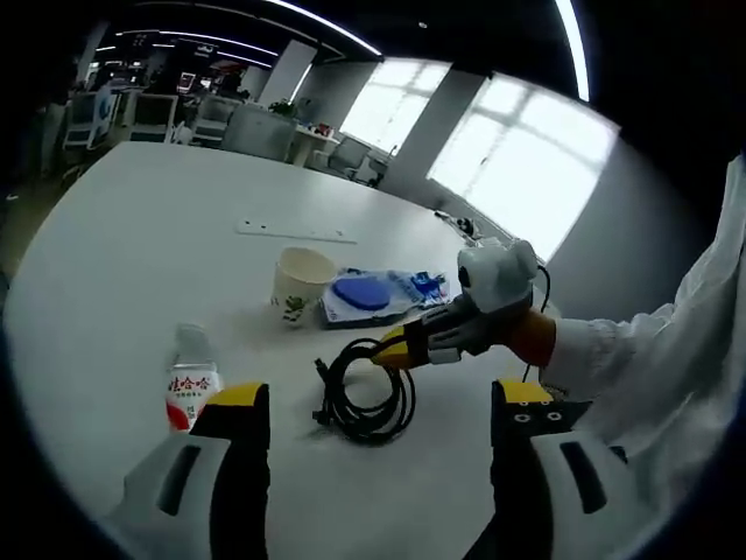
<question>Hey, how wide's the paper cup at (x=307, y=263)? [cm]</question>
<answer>approximately 5.7 cm</answer>
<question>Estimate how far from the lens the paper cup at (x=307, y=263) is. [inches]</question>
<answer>approximately 11.5 in</answer>
